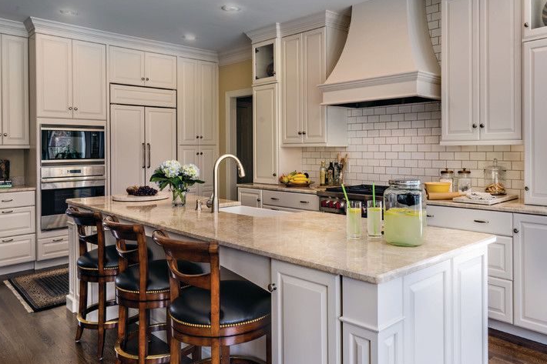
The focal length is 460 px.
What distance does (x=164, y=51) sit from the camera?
20.2 feet

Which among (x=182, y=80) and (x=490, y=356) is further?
(x=182, y=80)

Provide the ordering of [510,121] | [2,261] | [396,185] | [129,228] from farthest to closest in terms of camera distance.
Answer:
1. [2,261]
2. [510,121]
3. [129,228]
4. [396,185]

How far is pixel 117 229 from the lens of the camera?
255 centimetres

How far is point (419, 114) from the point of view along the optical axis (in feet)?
14.2

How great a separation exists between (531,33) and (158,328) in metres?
3.23

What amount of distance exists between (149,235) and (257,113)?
9.41 ft

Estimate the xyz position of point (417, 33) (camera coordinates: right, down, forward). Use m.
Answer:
(1.28, -1.32, 4.02)

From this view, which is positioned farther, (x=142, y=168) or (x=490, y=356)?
(x=142, y=168)

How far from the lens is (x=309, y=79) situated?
16.2ft

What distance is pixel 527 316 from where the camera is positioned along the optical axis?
3.09m

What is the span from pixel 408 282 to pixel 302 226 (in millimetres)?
885

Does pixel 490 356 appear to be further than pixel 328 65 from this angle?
No

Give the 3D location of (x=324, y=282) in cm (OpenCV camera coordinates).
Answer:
(19, 37, 171)

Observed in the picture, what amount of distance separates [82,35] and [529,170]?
4871mm

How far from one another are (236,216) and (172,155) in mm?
3544

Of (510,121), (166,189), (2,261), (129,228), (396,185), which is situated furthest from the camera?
(166,189)

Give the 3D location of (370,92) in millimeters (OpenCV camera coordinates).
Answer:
(883, -807, 4121)

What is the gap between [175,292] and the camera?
7.31 ft

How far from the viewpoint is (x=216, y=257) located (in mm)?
1916

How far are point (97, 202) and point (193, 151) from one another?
8.73 ft

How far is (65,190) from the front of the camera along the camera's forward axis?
17.7 ft

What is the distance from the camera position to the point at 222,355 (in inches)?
99.6
